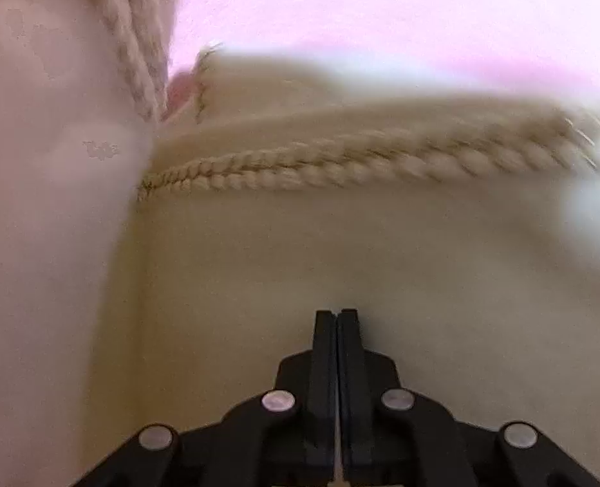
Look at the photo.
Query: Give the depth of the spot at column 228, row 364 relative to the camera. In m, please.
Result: 0.142 meters
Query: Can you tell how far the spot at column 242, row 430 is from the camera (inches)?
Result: 2.8 inches
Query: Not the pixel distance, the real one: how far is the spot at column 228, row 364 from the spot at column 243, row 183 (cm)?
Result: 7.0 centimeters
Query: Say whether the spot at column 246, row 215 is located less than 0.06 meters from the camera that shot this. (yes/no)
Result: no
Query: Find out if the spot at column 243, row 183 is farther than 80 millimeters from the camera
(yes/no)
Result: yes
